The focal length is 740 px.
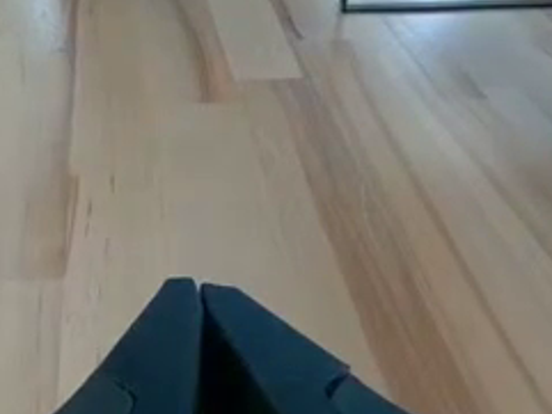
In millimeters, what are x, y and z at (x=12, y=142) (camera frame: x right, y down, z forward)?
(-137, -33, 369)

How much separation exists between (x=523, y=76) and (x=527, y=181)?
4.60 inches

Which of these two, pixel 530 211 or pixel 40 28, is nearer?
pixel 530 211

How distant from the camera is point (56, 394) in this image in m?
0.249

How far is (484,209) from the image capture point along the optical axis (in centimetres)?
36.1

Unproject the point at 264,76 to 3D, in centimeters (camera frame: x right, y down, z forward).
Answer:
(-0.8, -7.8, 44.7)

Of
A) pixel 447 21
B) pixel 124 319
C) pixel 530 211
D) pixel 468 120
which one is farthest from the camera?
pixel 447 21

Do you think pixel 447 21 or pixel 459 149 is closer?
pixel 459 149

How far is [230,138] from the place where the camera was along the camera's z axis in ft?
1.280

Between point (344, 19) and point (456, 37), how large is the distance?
0.074 metres

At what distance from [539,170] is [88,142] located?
0.225m

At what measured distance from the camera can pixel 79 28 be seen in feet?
1.600

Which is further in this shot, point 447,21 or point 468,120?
point 447,21

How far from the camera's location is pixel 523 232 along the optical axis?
0.350 meters

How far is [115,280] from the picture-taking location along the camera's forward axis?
297 millimetres

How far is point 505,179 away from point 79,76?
0.787ft

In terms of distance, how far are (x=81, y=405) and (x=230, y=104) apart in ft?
1.187

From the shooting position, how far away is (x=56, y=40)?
46.9cm

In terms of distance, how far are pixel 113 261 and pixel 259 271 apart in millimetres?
61

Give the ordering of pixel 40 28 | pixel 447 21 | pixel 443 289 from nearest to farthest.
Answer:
1. pixel 443 289
2. pixel 40 28
3. pixel 447 21

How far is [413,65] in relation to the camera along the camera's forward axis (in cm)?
47.6

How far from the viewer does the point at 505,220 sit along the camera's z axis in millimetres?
356

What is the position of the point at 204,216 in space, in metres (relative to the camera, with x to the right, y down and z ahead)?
(-0.033, 0.004, 0.337)
